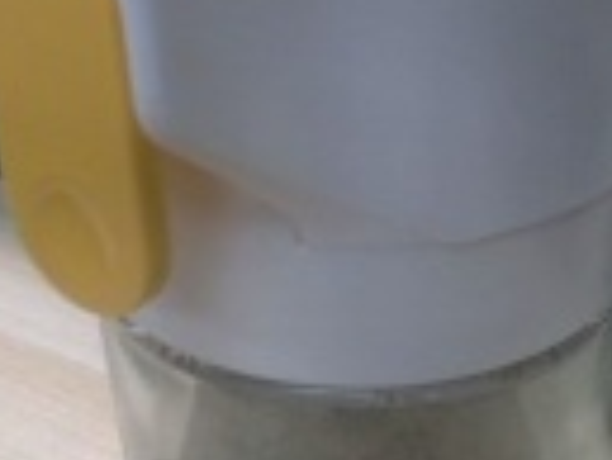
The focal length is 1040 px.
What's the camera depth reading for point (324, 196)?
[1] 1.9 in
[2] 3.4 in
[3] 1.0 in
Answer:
2
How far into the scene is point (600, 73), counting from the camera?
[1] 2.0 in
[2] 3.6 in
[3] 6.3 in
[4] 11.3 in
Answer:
2
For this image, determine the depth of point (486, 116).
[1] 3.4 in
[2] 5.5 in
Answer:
1
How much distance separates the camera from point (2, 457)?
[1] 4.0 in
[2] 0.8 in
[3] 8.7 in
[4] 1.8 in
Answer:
3
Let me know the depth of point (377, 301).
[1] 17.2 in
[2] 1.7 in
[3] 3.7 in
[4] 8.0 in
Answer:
3
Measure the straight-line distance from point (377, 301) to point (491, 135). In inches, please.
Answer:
0.7 in.
